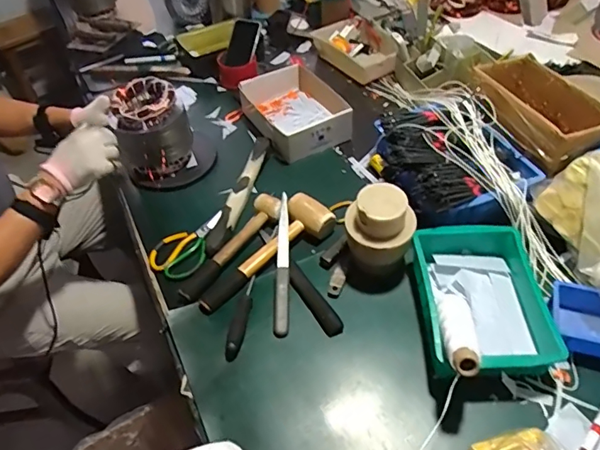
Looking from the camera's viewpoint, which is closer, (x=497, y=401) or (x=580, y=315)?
(x=497, y=401)

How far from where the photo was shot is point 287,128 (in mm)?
1105

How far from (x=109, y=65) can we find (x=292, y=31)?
511 mm

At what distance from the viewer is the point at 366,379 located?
28.62 inches

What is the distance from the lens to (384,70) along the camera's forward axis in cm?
119.7

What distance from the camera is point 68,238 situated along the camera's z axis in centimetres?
119.8

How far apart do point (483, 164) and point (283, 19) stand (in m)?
0.850

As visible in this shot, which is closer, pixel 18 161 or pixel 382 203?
pixel 382 203

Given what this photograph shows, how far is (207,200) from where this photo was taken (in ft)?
3.857

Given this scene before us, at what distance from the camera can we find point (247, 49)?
47.07 inches

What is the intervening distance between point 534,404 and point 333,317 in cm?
31.7

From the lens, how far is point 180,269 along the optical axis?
871 mm

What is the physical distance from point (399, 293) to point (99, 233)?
83.8 centimetres

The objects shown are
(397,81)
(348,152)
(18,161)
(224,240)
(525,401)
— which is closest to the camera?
(525,401)

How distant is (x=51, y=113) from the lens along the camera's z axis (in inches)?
43.36

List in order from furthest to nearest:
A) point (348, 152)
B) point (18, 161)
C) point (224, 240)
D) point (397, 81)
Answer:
point (18, 161)
point (397, 81)
point (348, 152)
point (224, 240)

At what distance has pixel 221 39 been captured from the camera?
52.39 inches

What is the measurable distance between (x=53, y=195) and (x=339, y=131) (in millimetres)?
586

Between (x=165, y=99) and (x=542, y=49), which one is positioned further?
(x=542, y=49)

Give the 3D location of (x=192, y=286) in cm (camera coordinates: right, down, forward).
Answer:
(-19.2, 10.9, 84.3)

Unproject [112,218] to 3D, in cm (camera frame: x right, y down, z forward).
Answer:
(-49.3, -1.7, 124.1)

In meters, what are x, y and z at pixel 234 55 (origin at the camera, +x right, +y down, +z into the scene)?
(-0.167, -0.429, 1.198)

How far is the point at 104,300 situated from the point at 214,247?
0.327m
